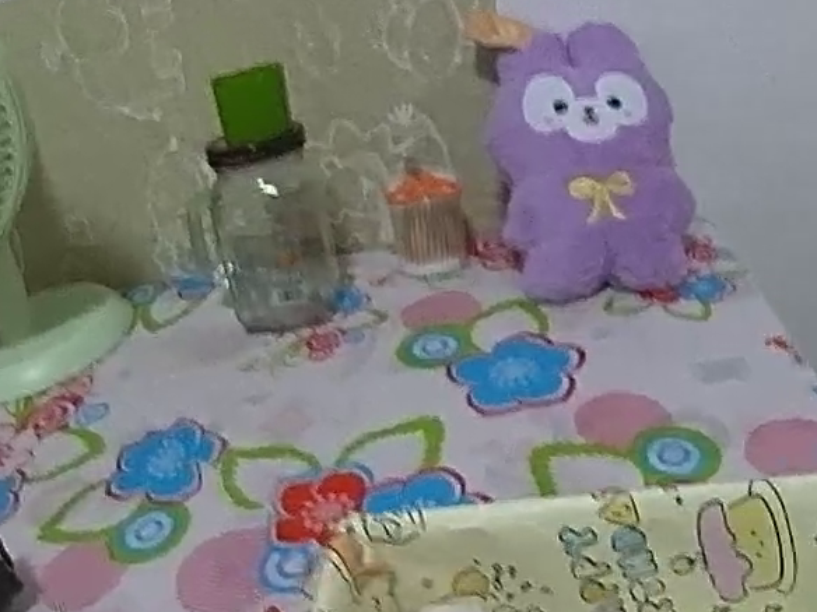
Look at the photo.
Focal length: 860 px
If the image were flipped top to bottom before planning, on which side, left or right, would the purple plush rabbit appear?
right
Suppose you trimmed away the left half of the picture. Would most of the flowered cloth near (540, 401) remain?
yes
To push the flowered cloth near (540, 401) off the nearer of the photo's left and right edges, which side of it do I poke, right or left?
left
In standard image coordinates, is the x value of the purple plush rabbit greater than half the image width?
yes
